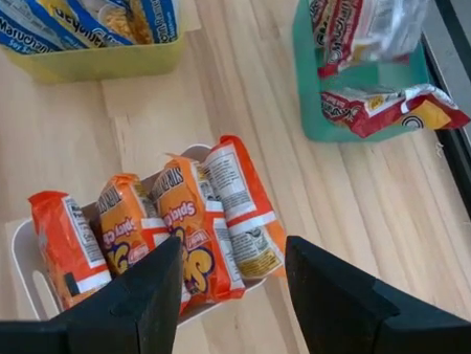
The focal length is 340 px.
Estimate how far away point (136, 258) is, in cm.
25.1
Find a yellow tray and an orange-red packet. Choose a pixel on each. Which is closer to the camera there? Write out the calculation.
Yellow tray: pixel (72, 66), depth ~ 36.1 cm
Orange-red packet: pixel (67, 241), depth ~ 22.9 cm
Comparison: 22.9 < 36.1
Closer: orange-red packet
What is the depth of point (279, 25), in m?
0.438
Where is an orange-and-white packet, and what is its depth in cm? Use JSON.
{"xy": [135, 230], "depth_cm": 25.3}
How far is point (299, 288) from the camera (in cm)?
9.5
